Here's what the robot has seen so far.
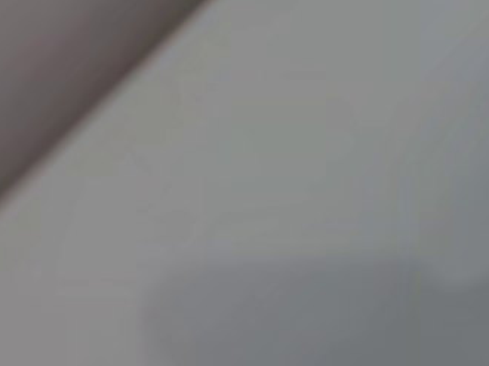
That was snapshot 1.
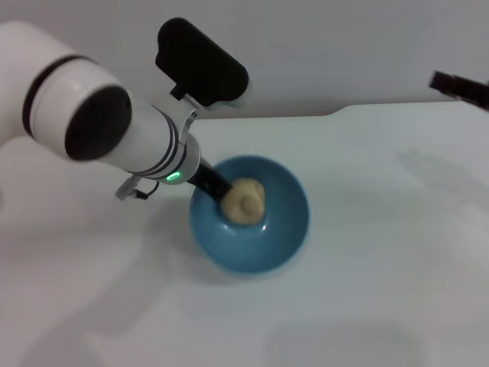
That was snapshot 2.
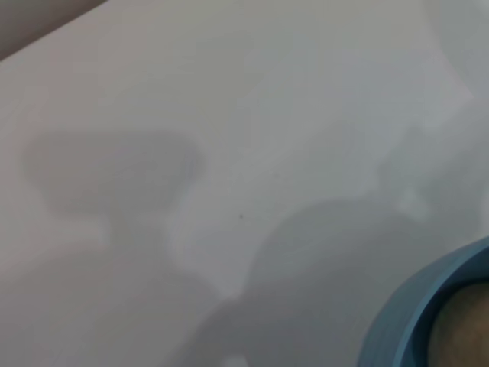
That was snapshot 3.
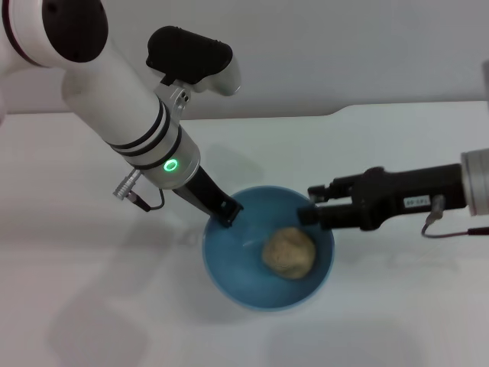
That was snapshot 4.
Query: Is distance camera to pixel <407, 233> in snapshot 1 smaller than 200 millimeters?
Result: No.
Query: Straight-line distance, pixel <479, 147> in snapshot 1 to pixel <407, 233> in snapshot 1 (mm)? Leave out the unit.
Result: 43
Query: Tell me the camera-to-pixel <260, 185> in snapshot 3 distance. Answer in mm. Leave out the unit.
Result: 301
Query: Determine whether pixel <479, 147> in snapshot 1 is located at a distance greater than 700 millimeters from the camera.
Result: No.
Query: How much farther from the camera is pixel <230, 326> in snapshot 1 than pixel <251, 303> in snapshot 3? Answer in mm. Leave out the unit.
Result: 48
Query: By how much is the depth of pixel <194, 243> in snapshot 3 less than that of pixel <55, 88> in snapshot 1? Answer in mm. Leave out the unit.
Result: 117
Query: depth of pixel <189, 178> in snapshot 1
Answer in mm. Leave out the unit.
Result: 353
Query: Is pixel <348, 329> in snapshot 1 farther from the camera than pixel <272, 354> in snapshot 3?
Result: Yes.
